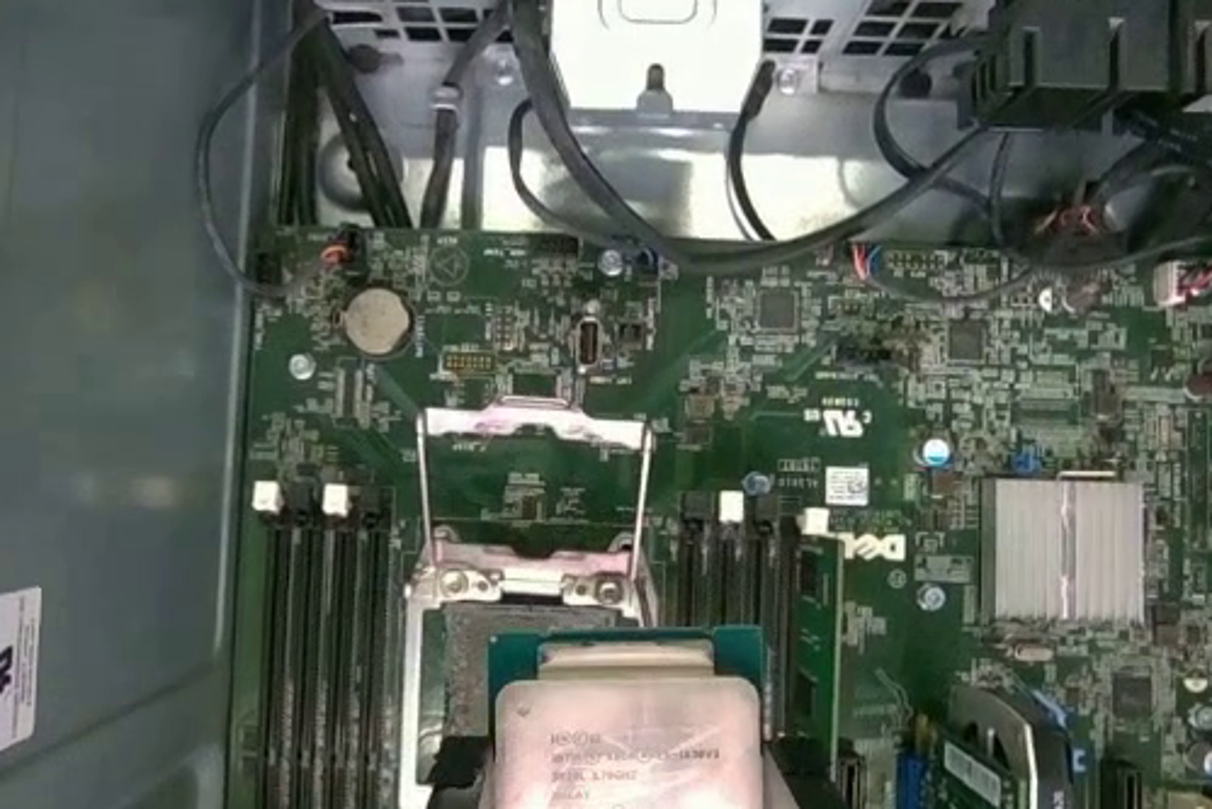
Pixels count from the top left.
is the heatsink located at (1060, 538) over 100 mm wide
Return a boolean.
False
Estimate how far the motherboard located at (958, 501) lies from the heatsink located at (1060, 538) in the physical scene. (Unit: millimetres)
30 mm
